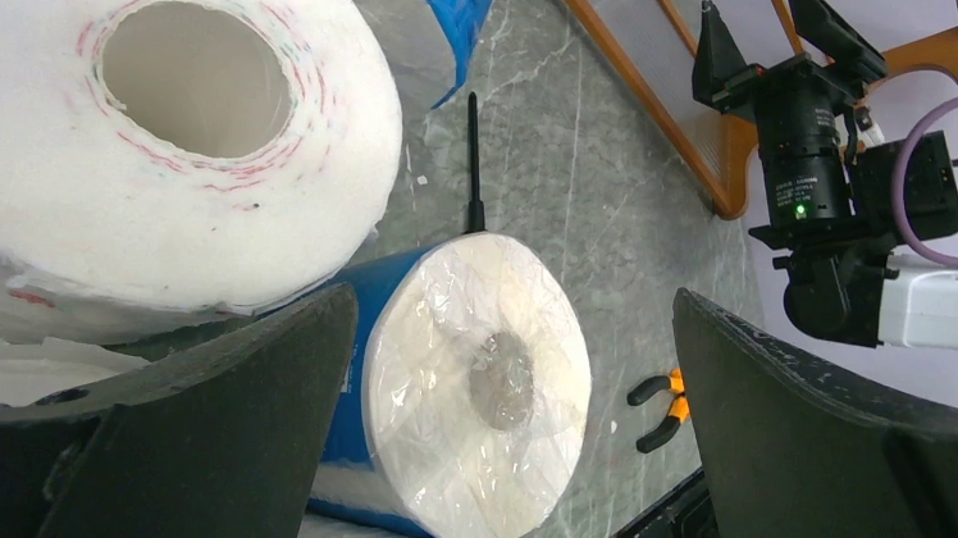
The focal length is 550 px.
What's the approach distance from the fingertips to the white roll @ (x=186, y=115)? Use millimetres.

19

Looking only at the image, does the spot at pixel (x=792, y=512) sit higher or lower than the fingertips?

lower

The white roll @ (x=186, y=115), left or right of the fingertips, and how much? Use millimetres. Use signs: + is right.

-75

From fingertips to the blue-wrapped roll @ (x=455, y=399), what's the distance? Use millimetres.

53

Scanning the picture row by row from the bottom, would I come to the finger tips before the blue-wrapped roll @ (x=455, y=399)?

no

